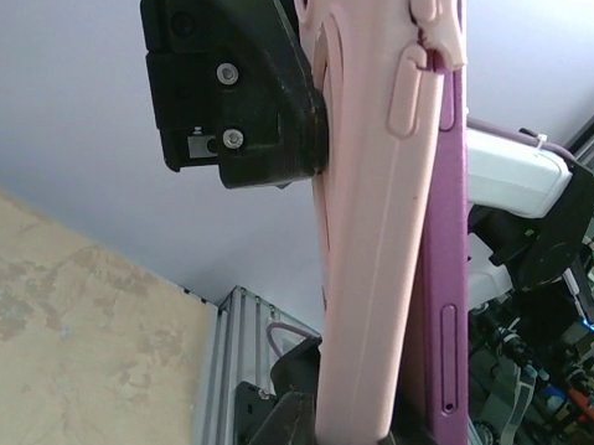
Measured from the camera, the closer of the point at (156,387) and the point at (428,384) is the point at (428,384).
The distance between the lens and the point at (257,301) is 81.5 centimetres.
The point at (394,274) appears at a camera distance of 6.7 centimetres.
